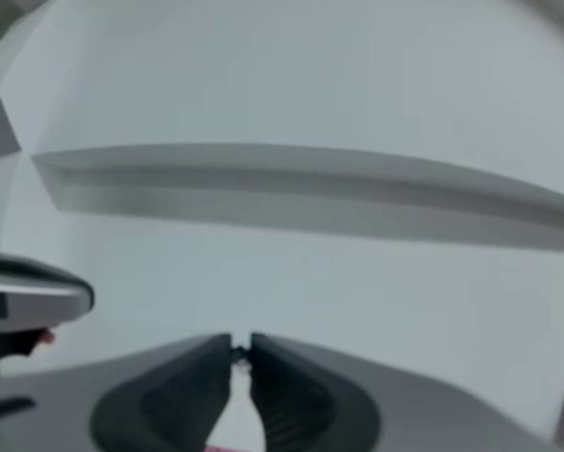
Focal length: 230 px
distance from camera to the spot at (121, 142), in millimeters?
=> 430 mm
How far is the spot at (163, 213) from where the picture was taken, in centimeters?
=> 58.1 cm
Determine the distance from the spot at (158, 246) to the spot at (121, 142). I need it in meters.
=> 0.294 m
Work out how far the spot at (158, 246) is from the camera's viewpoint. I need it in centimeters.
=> 56.6 cm
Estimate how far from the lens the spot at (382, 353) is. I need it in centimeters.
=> 55.0 cm
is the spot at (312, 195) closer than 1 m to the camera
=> yes
